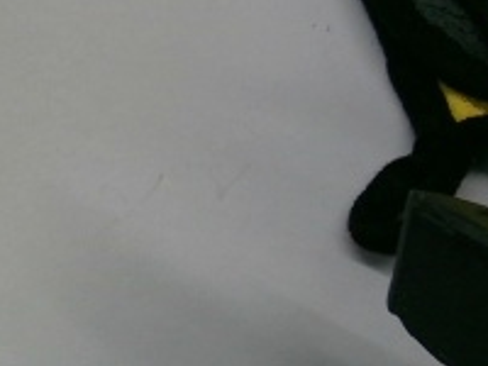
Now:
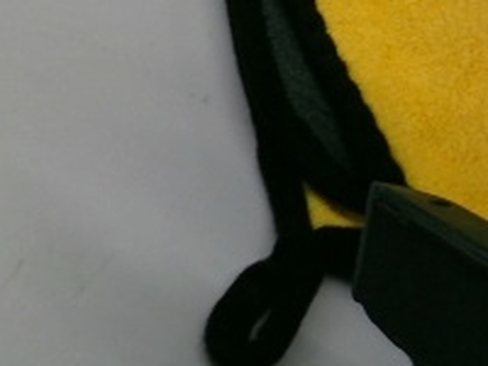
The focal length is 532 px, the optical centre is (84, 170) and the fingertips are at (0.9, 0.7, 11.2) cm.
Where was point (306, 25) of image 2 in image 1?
out of view
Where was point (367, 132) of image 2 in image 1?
out of view
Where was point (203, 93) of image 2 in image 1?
[325, 23]
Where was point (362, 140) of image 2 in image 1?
out of view
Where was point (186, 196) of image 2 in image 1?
[317, 109]
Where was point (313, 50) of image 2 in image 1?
out of view
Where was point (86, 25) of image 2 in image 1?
out of view
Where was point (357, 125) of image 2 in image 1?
out of view
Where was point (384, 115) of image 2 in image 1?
out of view
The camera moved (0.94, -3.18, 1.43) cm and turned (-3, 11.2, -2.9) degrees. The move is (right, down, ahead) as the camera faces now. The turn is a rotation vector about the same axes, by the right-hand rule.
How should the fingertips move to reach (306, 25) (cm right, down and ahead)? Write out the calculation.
In image 1: out of view, so can't triangulate
Depth ≈ 17.7 cm
Right of the camera = (x − centre x) × depth / focal length = (306 − 84) × 17.7 / 532 = 7.4 cm
Down from the camera = (y − centre y) × depth / focal length = (25 − 170) × 17.7 / 532 = -4.8 cm
Offset = (right, down, depth) − fingertips = (7.4, -4.8, 17.7) − (0.9, 0.7, 11.2) = (6.5, -5.5, 6.5) cm
Between the fingers? no
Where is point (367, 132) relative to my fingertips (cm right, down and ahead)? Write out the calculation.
In image 1: out of view, so can't triangulate
Depth ≈ 15.2 cm
Right of the camera = (x − centre x) × depth / focal length = (367 − 84) × 15.2 / 532 = 8.1 cm
Down from the camera = (y − centre y) × depth / focal length = (132 − 170) × 15.2 / 532 = -1.1 cm
Offset = (right, down, depth) − fingertips = (8.1, -1.1, 15.2) − (0.9, 0.7, 11.2) = (7.2, -1.8, 4.0) cm
Between the fingers? no
